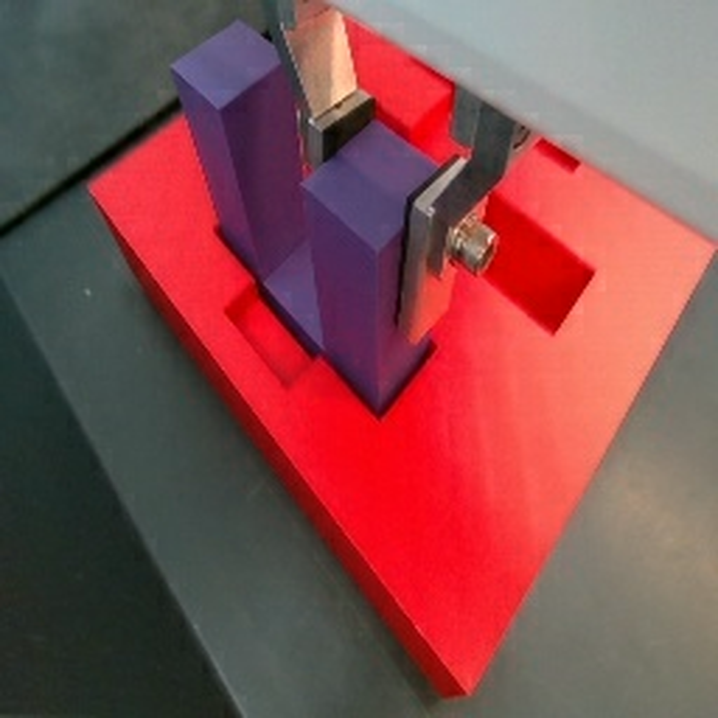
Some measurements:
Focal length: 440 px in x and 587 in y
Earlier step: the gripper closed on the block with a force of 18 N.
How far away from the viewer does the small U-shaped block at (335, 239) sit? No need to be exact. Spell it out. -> One hundred twenty-four millimetres
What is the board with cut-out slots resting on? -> A dark grey surface
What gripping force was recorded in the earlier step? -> 18 N
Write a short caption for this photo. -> A robot gripper holds a purple U-shaped block at a slot in a red board.
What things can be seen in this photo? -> Purple block, red board, metal gripper, dark surface
